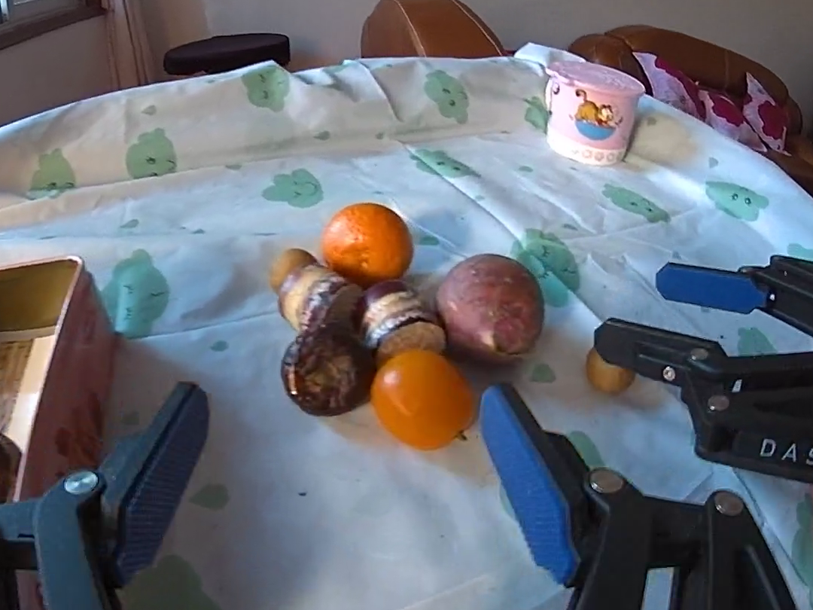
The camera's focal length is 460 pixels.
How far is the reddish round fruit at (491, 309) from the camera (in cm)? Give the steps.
Actual span ≈ 4.7 cm
Endpoints: (470, 257), (514, 362)
Apparent span = √((514 - 470)² + (362 - 257)²) = 114 px
Depth = focal length × actual span / apparent span = 460 × 4.7 / 114 = 19.0 cm
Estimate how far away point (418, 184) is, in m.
0.336
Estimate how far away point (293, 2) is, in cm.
211.9
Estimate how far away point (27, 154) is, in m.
0.325
